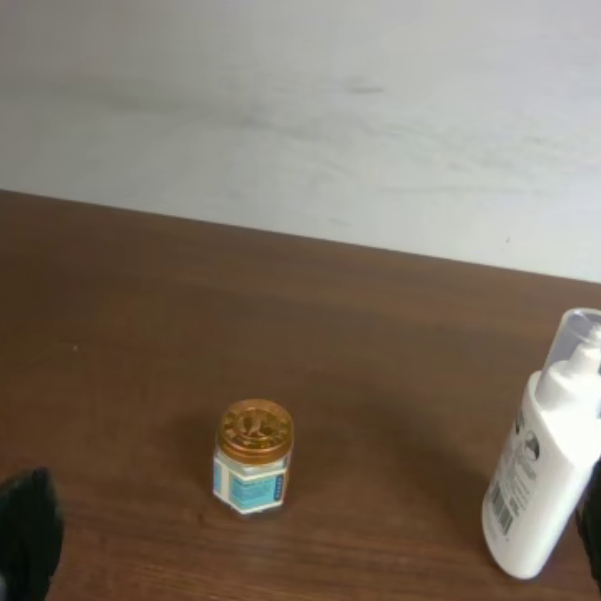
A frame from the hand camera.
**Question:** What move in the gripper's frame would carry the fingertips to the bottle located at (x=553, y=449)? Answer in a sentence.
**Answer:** Using the gripper's own axes, the move from the fingertips to the bottle located at (x=553, y=449) is 9.8 centimetres to the right, 8.7 centimetres down and 10.9 centimetres forward.

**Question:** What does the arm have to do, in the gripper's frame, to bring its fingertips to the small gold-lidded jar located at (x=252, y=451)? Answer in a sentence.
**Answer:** It's 3.6 centimetres to the left, 11.3 centimetres down and 13.8 centimetres forward in the gripper's frame.

